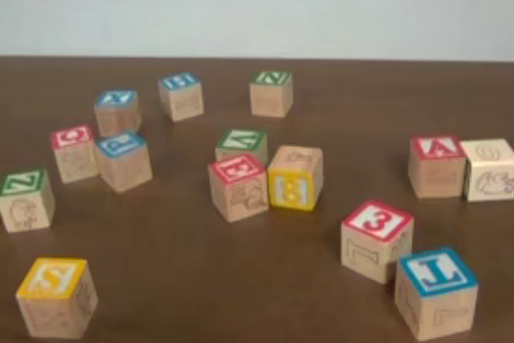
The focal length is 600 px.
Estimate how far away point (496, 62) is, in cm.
58.1
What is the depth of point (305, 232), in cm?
38.7
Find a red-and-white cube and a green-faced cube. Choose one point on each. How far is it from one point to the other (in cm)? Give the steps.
Red-and-white cube: at (377, 228), depth ≈ 33.6 cm
Green-faced cube: at (23, 188), depth ≈ 41.1 cm
Gap across the image ≈ 22.4 cm
Depth gap = 41.1 - 33.6 = 7.5 cm
Total distance = √(gap across the image² + depth gap²) = √(22.4² + 7.5²) = 23.6 cm
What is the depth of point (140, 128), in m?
0.532
